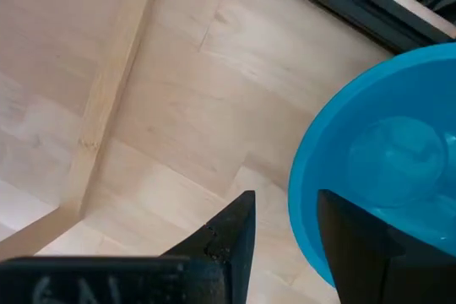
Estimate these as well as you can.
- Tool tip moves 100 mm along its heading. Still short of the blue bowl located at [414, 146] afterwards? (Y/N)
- N
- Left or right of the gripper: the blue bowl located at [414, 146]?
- right
